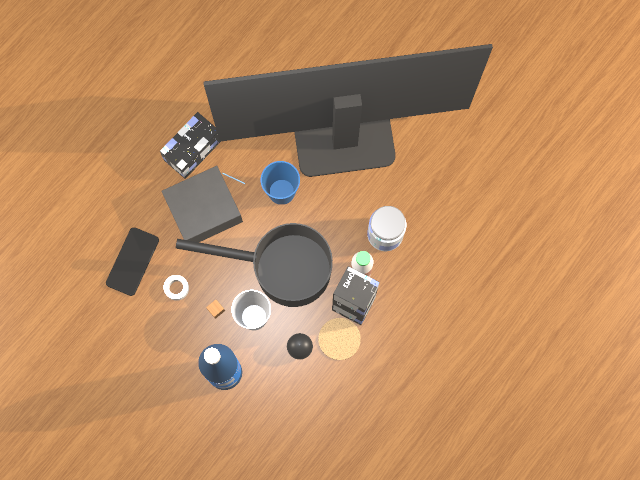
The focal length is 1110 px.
Question: How far from the camera would you say the coaster @ (x=339, y=338) is? (Unit: metres)
Answer: ~2.42m.

Question: camera to the monitor @ (x=346, y=104) distance pls
(Unit: metres)
Answer: ~2.25m.

Question: Which one is closer up, pixel (x=216, y=89) or pixel (x=334, y=157)?
Answer: Pixel (x=216, y=89).

Question: What's the distance from my viewpoint to the cup @ (x=280, y=182)? (Unit: metres)
Answer: ~2.50m.

